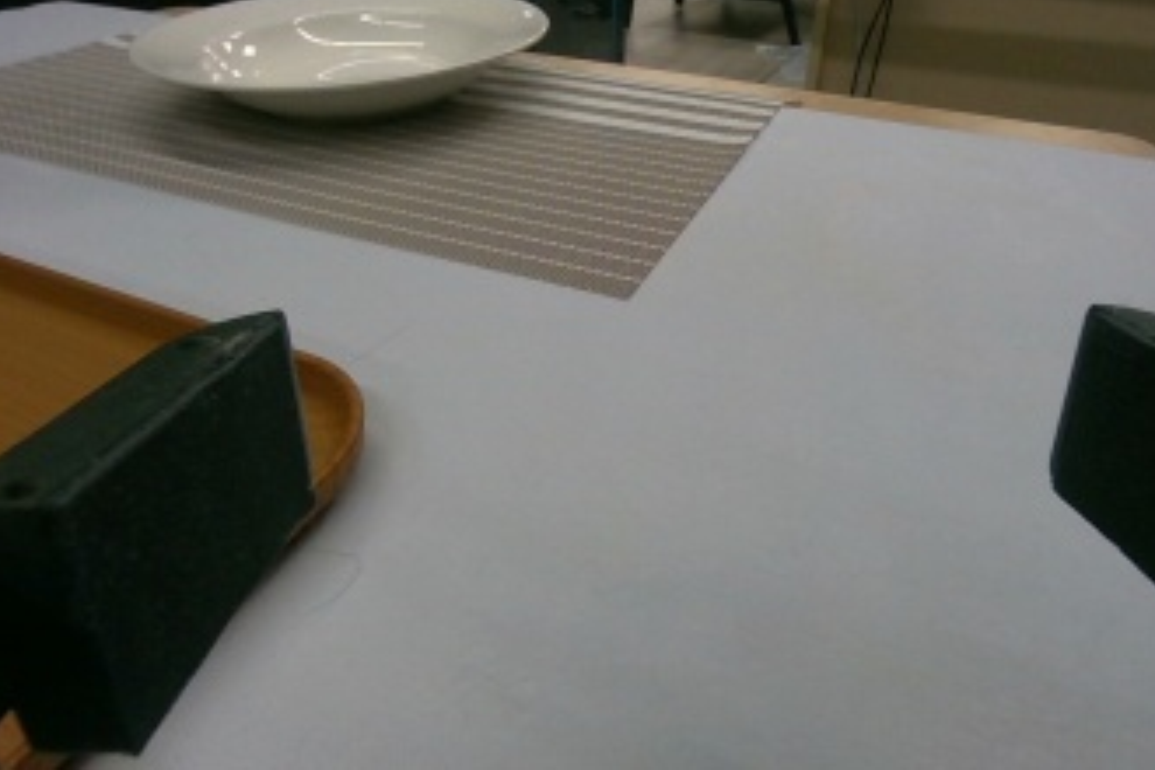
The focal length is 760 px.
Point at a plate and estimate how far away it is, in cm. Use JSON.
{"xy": [344, 43], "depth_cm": 45.9}
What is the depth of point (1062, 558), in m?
0.17
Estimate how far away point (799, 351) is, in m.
0.22
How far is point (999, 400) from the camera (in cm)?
20.7
